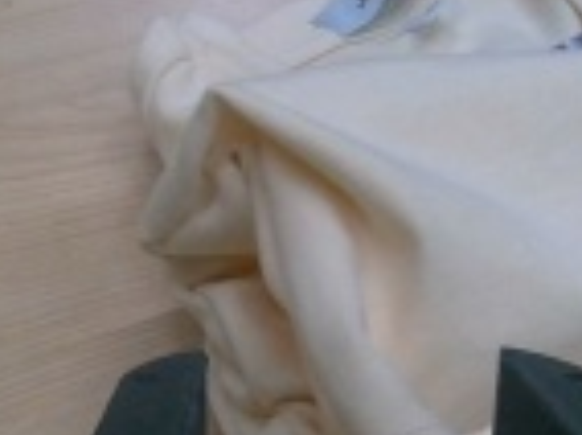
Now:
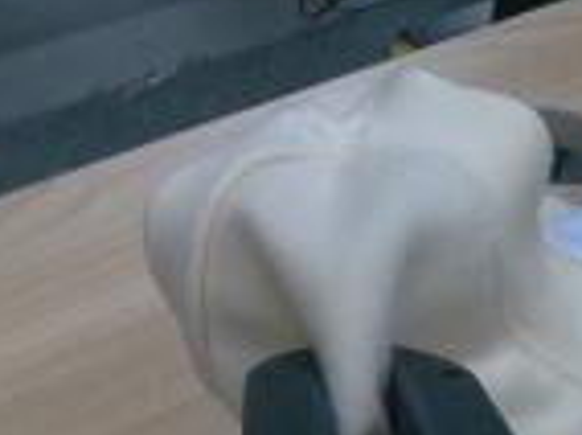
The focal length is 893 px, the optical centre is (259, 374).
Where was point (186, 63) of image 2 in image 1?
out of view
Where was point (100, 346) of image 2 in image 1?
out of view
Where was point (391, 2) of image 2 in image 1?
out of view
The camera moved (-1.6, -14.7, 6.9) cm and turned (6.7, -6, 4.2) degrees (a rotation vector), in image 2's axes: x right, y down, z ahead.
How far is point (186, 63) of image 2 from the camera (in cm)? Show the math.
In image 1: out of view, so can't triangulate
Depth by eye ≈ 142.4 cm
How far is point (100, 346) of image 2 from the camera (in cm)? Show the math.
In image 1: out of view, so can't triangulate
Depth by eye ≈ 28.6 cm
